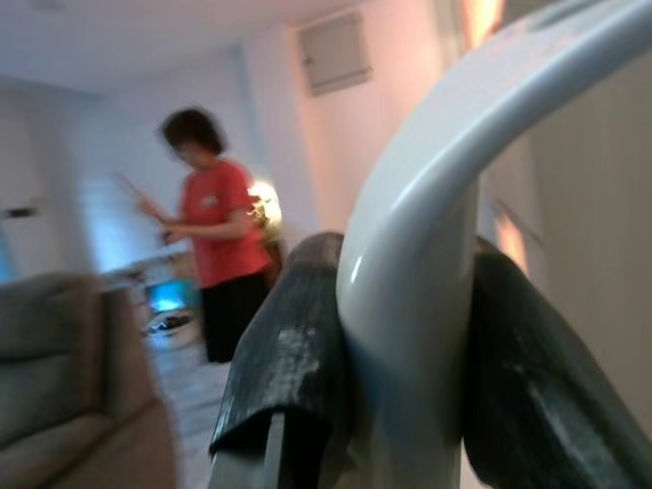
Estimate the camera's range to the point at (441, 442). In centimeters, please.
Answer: About 7 cm from the camera.
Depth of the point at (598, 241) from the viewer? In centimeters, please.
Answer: About 78 cm from the camera.
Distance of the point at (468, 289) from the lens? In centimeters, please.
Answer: The depth is 6 cm.
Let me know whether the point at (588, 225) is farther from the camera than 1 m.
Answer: No.
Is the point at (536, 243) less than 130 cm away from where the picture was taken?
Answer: Yes.
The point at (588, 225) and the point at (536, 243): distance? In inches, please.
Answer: Approximately 4 in.
